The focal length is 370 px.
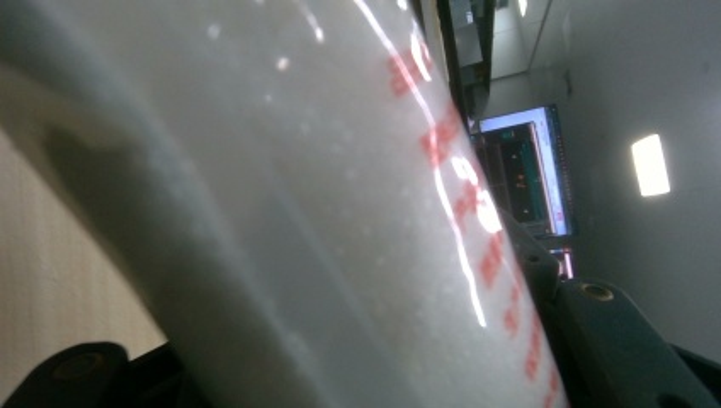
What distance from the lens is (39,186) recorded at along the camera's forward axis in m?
0.15

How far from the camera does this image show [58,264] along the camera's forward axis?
0.492ft

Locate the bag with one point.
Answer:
(325, 211)

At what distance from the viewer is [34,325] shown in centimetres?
13.9

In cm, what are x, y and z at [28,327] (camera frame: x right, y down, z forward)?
(-12.4, 4.6, 13.7)

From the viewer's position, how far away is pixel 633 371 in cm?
6.0

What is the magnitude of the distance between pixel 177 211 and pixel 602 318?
7.9cm

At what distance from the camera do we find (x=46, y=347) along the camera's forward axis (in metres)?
0.14

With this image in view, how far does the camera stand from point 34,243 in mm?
143

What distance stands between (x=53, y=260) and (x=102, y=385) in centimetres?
11.7

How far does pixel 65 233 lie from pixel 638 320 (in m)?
0.20

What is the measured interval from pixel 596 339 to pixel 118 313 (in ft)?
0.63

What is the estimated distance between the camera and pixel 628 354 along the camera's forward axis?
6.4 cm

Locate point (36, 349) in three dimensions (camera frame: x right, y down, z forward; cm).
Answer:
(-12.2, 5.5, 13.9)

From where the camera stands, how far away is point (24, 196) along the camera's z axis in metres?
0.14
